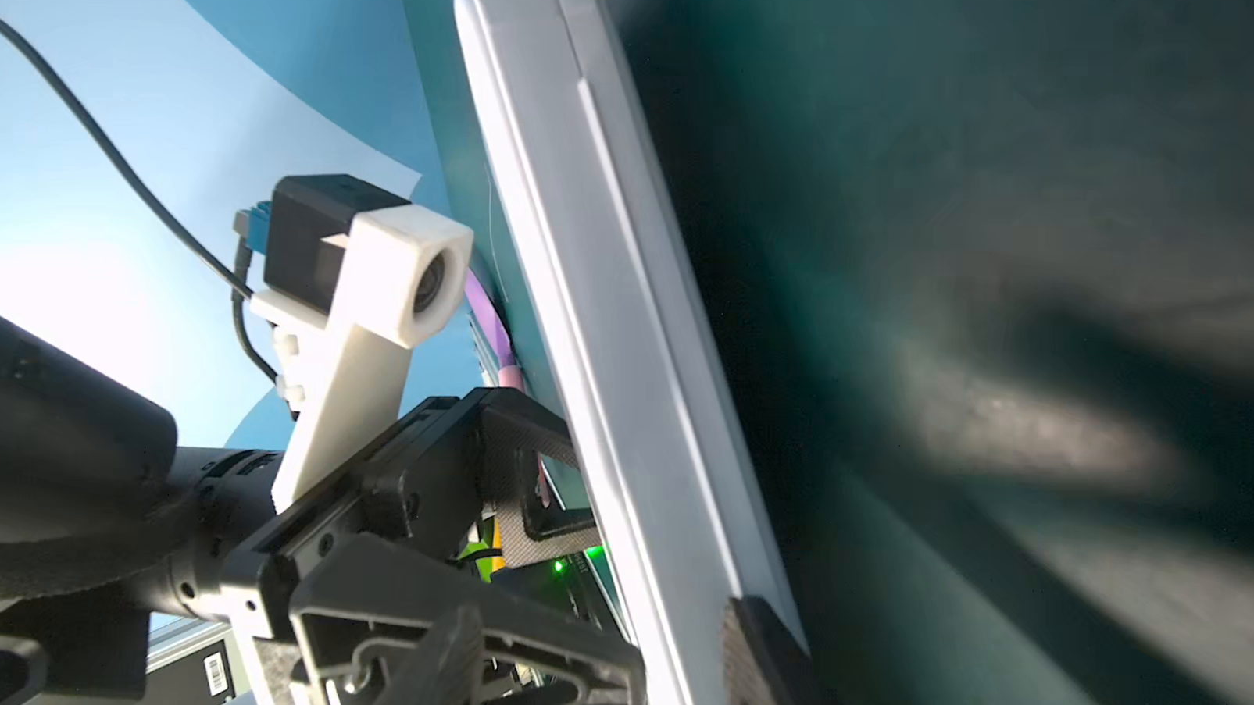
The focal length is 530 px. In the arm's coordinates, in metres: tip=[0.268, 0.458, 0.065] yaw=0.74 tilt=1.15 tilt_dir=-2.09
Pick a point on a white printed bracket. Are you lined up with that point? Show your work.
White printed bracket: at (373, 290)
Spot straight below the gripper: (646, 620)
Offset right in the picture ≈ -0.092 m
Offset up in the picture ≈ 0.019 m
Picture right, in the arm's axes = (cos(yaw), sin(yaw)) = (cos(0.74), sin(0.74)) = (0.738, 0.674)
Picture up, in the arm's axes = (-sin(yaw), cos(yaw)) = (-0.674, 0.738)
Move = offset right * picture right + offset up * picture up = -0.092 * (0.738, 0.674) + 0.019 * (-0.674, 0.738) = (-0.081, -0.048) m
Goal = tip + move = (0.268, 0.458) + (-0.081, -0.048) = (0.187, 0.410) m
Length of the move = sqrt((-0.081)^2 + (-0.048)^2) = 0.094 m
Lined up (within 0.02 m)? 0.094 >= 0.02, so no
